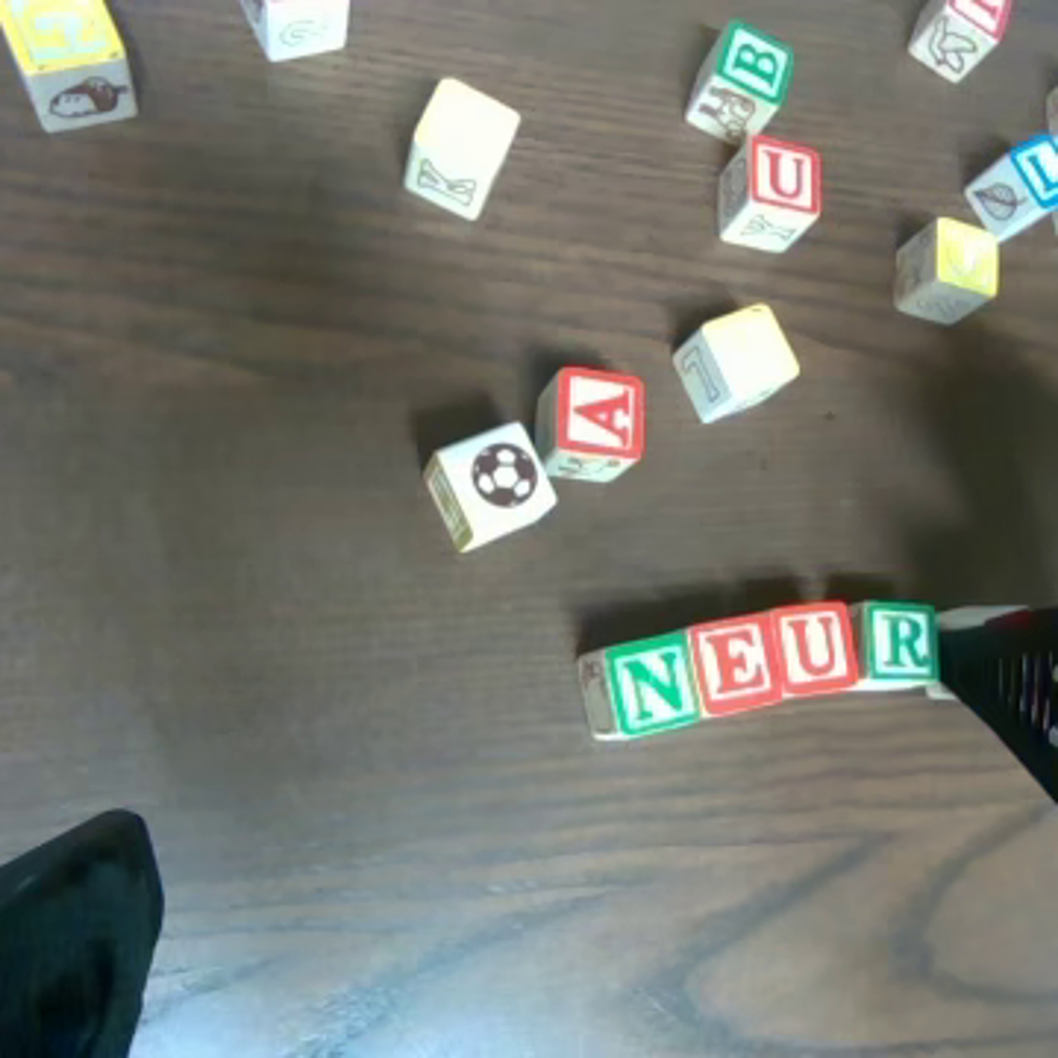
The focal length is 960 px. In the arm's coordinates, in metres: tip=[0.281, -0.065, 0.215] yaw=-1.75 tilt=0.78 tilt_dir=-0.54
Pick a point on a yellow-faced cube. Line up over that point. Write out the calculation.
Yellow-faced cube: pixel (947, 254)
Going straight down, the gripper lands at: (369, 810)
Gap right in the picture ≈ 0.208 m
Gap up in the picture ≈ 0.219 m
Picture right, in the arm's axes = (cos(yaw), sin(yaw)) = (cos(-1.75), sin(-1.75)) = (-0.178, -0.984)
Picture up, in the arm's axes = (-sin(yaw), cos(yaw)) = (0.984, -0.178)
Move = gap right × picture right + gap up × picture up = 0.208 × (-0.178, -0.984) + 0.219 × (0.984, -0.178) = (0.178, -0.244) m
Goal = tip + move = (0.281, -0.065) + (0.178, -0.244) = (0.459, -0.309) m
Length of the move = √(0.178² + (-0.244)²) = 0.302 m
Lined up before moving (within 0.02 m)? 0.302 ≥ 0.02, so no
